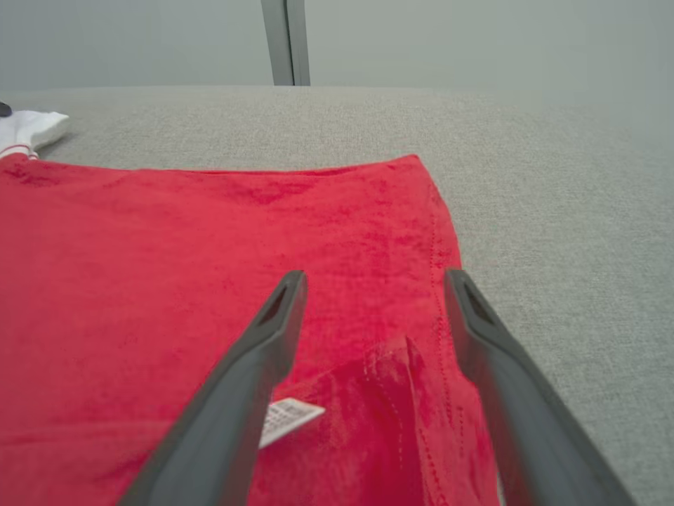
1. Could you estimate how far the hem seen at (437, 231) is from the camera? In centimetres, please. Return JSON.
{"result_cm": 18.8}
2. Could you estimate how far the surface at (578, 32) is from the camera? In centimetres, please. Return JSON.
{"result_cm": 57.0}
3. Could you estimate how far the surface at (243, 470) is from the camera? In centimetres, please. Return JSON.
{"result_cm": 6.4}
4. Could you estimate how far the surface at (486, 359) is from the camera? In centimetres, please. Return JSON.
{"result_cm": 7.5}
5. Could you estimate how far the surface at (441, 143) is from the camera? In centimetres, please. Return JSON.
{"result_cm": 27.0}
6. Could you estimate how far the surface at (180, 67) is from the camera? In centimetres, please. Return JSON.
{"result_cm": 69.5}
